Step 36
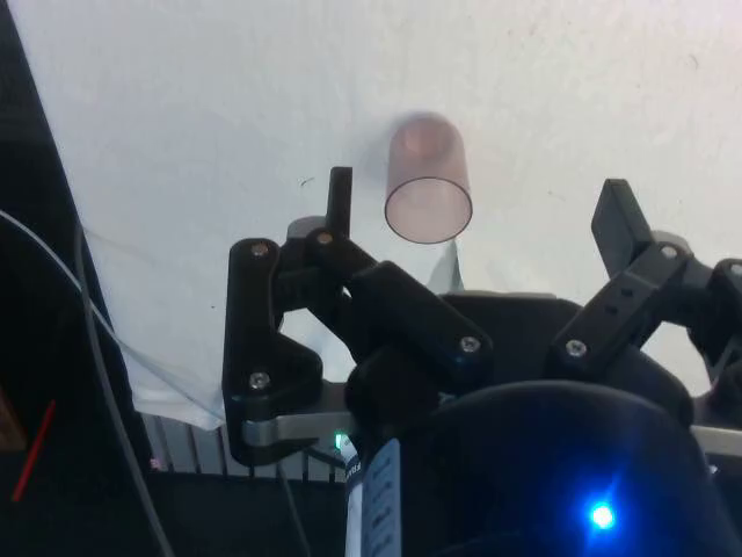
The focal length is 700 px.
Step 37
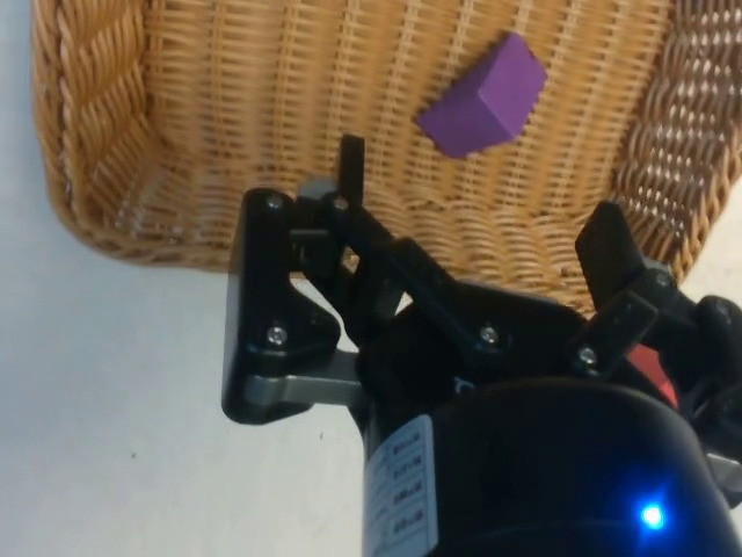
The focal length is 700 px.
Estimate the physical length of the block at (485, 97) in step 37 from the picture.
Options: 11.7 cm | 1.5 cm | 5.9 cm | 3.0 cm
5.9 cm

